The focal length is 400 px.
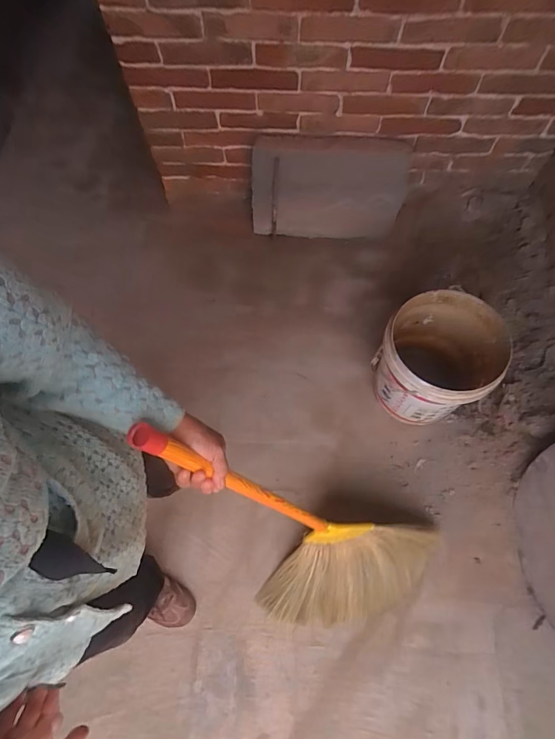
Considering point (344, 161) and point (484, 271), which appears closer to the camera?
point (344, 161)

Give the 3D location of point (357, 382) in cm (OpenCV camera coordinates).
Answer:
(23.8, 3.9, 119.8)

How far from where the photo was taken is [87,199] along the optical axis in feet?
4.92

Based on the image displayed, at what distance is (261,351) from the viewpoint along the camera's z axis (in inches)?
48.93

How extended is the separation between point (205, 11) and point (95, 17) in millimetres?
908

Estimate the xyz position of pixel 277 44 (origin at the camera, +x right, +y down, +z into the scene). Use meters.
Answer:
(-0.001, -0.710, 0.880)

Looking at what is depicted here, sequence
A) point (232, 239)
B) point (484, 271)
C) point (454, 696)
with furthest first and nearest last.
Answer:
1. point (232, 239)
2. point (484, 271)
3. point (454, 696)

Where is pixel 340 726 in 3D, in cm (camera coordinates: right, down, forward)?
(14.6, 82.7, 93.3)

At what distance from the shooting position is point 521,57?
84.5 cm

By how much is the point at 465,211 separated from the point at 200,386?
36.95 inches

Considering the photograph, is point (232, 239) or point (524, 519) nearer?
point (524, 519)

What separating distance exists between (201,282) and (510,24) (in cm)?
99.0

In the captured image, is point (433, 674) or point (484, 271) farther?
point (484, 271)

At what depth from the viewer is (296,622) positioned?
3.313 feet

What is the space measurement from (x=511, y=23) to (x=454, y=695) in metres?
1.45

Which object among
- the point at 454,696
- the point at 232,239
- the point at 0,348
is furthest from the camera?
the point at 232,239

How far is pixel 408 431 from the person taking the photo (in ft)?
3.79

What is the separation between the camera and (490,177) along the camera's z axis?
112.9 centimetres

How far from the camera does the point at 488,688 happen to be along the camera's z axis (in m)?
0.95

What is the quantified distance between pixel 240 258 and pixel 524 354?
2.930ft

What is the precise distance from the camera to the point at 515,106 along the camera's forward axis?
94.2cm

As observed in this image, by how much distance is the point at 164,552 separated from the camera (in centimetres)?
107.6

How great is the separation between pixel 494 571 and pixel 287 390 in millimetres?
713
